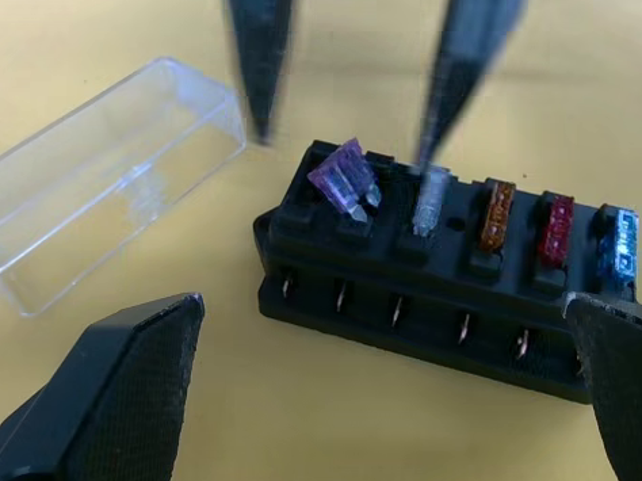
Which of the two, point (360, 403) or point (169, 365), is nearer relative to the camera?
point (169, 365)

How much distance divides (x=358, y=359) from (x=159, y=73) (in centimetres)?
13.0

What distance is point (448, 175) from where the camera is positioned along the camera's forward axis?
0.141 meters

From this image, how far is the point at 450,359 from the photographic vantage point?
139 millimetres

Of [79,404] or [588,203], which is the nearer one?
[79,404]

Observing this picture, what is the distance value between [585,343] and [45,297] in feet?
0.446

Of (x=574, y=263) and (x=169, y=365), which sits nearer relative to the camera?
(x=169, y=365)

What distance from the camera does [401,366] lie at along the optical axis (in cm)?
14.2

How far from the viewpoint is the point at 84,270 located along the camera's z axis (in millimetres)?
155

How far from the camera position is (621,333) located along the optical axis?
81 millimetres

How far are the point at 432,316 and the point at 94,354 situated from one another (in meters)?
0.092

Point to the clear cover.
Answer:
(83, 182)

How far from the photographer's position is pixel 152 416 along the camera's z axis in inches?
2.96

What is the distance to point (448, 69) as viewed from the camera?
0.128m

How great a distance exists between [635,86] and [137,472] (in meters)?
0.233

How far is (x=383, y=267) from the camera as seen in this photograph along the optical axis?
0.436 ft

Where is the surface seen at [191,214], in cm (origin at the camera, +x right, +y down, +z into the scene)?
(-4.1, -0.8, 17.0)

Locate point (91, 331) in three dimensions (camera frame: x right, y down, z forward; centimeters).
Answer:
(-3.2, 1.3, 7.5)
